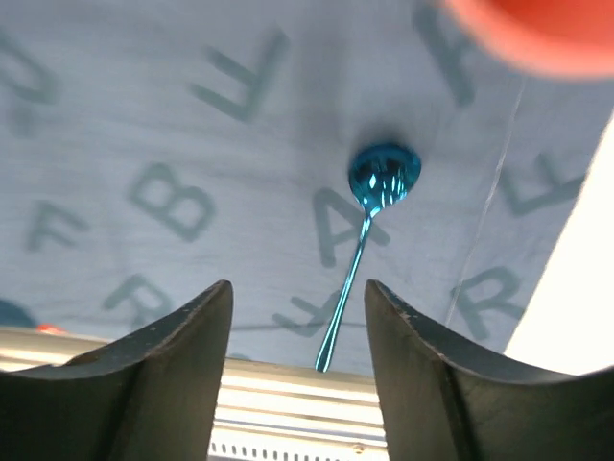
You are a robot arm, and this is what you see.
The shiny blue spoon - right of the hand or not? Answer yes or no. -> yes
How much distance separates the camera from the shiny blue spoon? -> 0.204 m
